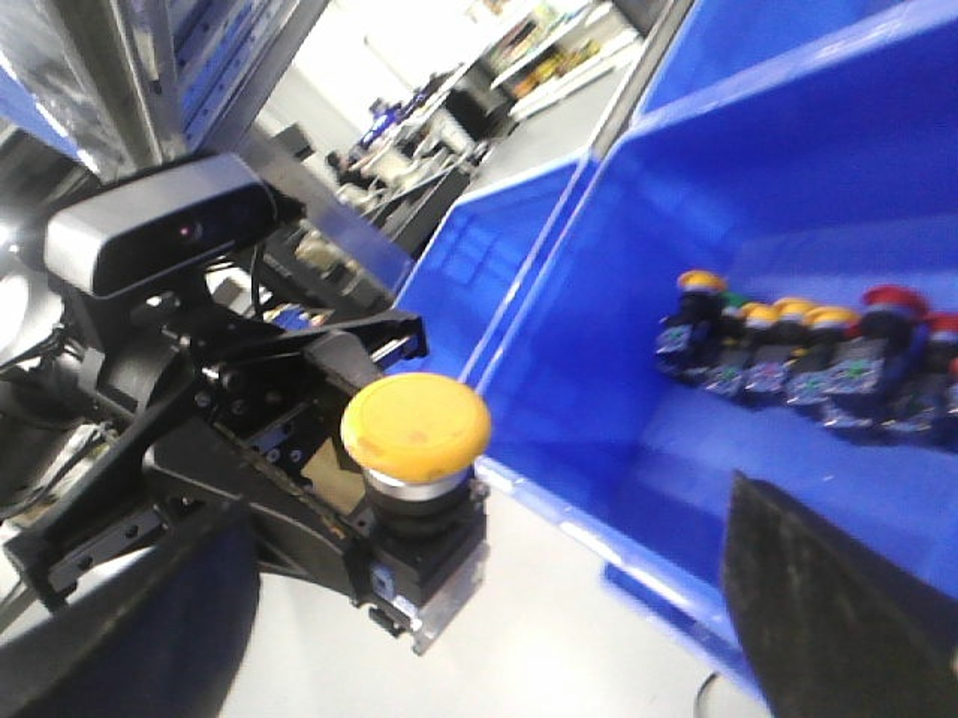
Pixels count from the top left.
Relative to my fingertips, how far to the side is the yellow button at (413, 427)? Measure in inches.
Left 0.7 in.
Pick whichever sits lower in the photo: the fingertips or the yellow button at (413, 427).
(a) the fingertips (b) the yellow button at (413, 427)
a
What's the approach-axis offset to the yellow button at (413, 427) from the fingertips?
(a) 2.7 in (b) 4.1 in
a
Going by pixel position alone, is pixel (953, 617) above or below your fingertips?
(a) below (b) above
a
